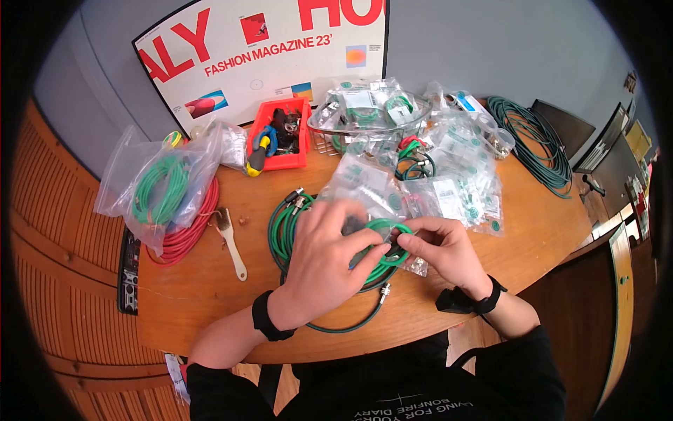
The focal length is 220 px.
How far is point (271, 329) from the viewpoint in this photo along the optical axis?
209 millimetres

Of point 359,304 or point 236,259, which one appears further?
point 236,259

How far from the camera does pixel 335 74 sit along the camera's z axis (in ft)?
1.556

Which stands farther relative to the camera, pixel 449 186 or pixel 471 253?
pixel 449 186

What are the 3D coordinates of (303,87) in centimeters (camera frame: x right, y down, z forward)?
(-8.6, -31.6, 48.6)

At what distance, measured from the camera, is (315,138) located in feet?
1.510

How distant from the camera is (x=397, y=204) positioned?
27.3cm

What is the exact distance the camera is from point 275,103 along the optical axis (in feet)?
1.519

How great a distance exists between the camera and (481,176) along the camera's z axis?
39.4cm

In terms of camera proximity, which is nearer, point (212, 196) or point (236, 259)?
point (236, 259)

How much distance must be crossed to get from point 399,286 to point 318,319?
0.479 ft

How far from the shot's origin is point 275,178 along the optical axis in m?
0.451

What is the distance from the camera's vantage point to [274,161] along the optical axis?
0.417 m

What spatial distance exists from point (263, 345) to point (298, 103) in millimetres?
514

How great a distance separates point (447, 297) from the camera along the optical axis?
27.2cm

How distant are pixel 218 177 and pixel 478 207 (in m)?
0.587

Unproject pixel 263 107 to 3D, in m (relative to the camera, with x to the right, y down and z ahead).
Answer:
(-0.178, -0.248, 0.457)

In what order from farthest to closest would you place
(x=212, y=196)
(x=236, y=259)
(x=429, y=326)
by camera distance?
1. (x=212, y=196)
2. (x=236, y=259)
3. (x=429, y=326)

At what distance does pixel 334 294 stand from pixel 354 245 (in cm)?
5.5

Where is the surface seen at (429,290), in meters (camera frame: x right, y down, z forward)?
(0.159, 0.138, 0.329)

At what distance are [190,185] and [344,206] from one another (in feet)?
1.071

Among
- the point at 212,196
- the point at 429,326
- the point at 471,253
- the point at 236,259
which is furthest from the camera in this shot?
the point at 212,196

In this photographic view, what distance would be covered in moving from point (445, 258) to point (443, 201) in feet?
0.616
